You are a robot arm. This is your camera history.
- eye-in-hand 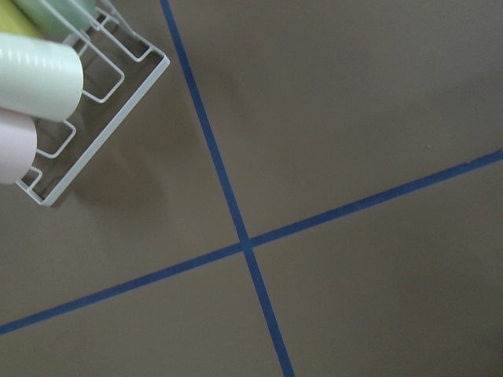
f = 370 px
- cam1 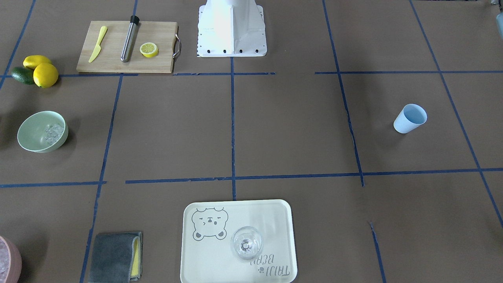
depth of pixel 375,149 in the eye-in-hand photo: 373 mm
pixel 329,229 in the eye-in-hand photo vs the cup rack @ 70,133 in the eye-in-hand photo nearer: pixel 329,229 in the eye-in-hand photo
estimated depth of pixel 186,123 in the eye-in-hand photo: 414 mm
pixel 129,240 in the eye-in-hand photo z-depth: 399 mm
